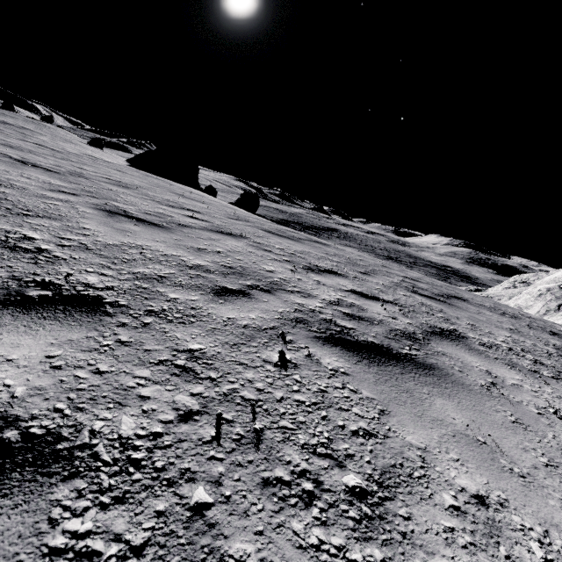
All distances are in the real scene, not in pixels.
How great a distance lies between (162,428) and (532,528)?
5.41ft

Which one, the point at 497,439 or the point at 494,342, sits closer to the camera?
the point at 497,439

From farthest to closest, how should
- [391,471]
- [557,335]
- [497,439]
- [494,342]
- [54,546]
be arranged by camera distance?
[557,335] > [494,342] > [497,439] > [391,471] > [54,546]

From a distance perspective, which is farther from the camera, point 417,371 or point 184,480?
point 417,371

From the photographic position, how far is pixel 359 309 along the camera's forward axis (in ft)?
11.4

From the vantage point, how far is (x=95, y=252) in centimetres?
271

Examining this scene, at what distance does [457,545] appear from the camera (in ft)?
3.45

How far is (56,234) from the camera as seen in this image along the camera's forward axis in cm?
285

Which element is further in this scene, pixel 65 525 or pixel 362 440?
pixel 362 440

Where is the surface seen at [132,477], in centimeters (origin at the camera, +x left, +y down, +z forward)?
(50, 66, 95)

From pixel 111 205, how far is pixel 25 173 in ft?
6.97

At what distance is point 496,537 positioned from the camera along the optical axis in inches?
44.4

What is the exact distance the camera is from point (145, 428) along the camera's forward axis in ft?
3.71

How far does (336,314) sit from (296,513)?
85.0 inches

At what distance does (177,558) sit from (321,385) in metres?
1.11

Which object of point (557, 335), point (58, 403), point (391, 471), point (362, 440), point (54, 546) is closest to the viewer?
point (54, 546)

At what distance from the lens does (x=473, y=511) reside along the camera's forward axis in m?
1.21

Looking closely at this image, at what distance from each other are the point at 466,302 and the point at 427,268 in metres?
57.3

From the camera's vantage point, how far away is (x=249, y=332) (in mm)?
2119

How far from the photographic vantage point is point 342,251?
8719 millimetres

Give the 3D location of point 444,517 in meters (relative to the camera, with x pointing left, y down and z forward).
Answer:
(-0.67, 0.96, 1.15)

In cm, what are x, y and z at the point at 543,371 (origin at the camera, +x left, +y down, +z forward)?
(-316, 109, 337)

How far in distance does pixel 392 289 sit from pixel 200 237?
12.0 feet
